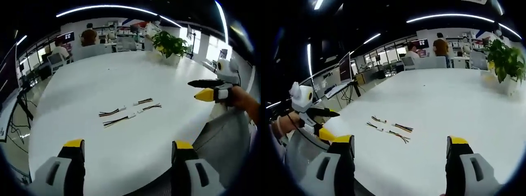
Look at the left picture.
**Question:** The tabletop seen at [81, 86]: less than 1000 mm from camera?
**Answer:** yep

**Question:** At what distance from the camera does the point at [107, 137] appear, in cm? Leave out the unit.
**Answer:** 21.1

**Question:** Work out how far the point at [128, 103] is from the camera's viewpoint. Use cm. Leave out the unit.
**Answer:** 30.6

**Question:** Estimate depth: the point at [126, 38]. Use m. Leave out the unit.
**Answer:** 2.309

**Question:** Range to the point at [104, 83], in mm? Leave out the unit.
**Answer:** 409

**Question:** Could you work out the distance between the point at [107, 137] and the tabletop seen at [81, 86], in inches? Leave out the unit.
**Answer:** 12.4

